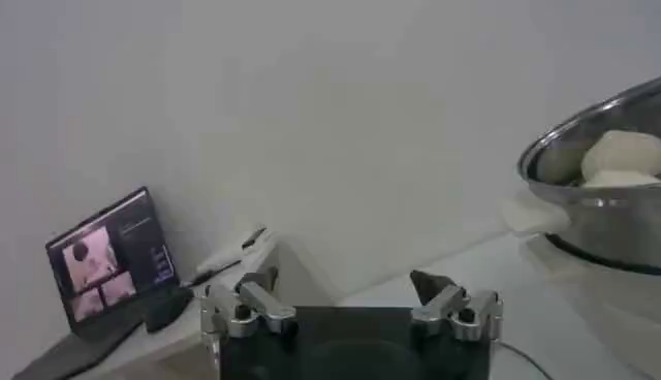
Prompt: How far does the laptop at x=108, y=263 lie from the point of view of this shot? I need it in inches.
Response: About 33.7 in.

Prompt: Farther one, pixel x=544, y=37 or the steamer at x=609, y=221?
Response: Pixel x=544, y=37 is deeper.

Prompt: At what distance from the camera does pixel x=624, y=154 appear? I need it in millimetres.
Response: The camera is 361 mm from pixel x=624, y=154.

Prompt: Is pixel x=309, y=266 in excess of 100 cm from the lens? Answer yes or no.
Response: no

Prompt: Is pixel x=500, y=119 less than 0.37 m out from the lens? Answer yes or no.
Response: no

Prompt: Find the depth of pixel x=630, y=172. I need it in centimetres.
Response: 30.7 cm from the camera.

